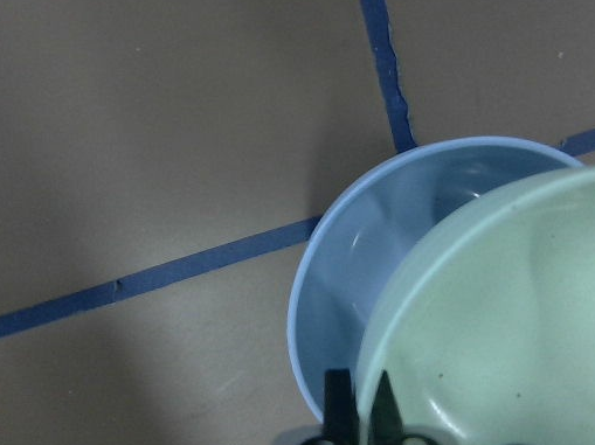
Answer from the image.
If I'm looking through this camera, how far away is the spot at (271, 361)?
Estimated at 0.266m.
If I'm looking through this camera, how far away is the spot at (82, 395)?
Estimated at 0.265m.
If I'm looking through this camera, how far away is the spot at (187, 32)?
Estimated at 0.219m.
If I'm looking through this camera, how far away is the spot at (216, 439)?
Estimated at 0.277m.
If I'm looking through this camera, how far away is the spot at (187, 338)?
Estimated at 0.259m.
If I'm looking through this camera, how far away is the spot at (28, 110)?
Estimated at 0.225m.
